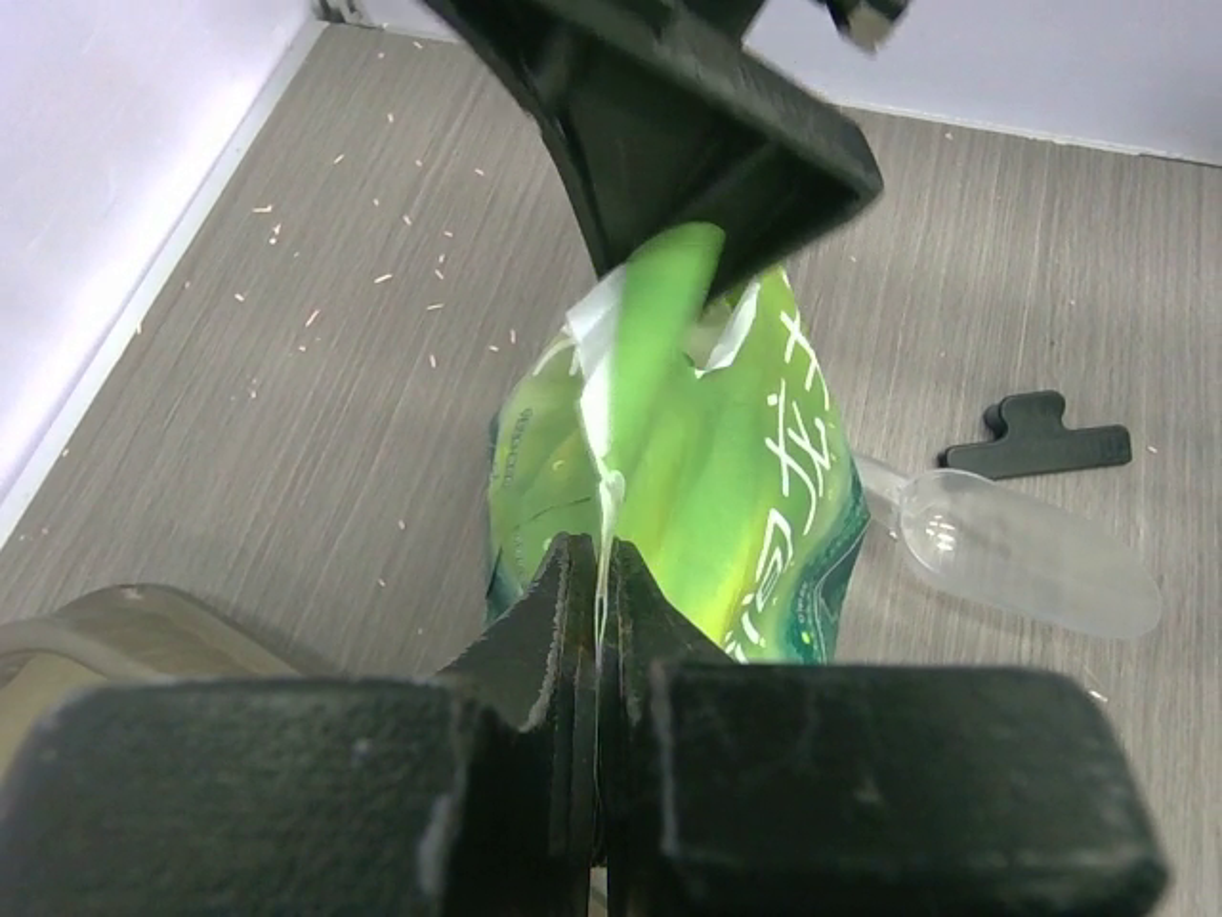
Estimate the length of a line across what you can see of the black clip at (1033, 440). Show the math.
True size ~ 4.4 cm
Opposite edges: (1028, 395), (1037, 475)
Size in pixels = sqrt((1037 - 1028)**2 + (475 - 395)**2) = 81 px
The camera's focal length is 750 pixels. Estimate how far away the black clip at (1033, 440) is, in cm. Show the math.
Depth = focal length * true size / size in pixels = 750 * 4.4 / 81 = 40.7 cm
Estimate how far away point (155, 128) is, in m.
0.515
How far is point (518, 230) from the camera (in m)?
0.502
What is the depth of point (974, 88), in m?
0.503
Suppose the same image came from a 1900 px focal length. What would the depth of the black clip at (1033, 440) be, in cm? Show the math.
Depth = focal length * true size / size in pixels = 1900 * 4.4 / 81 = 103.2 cm
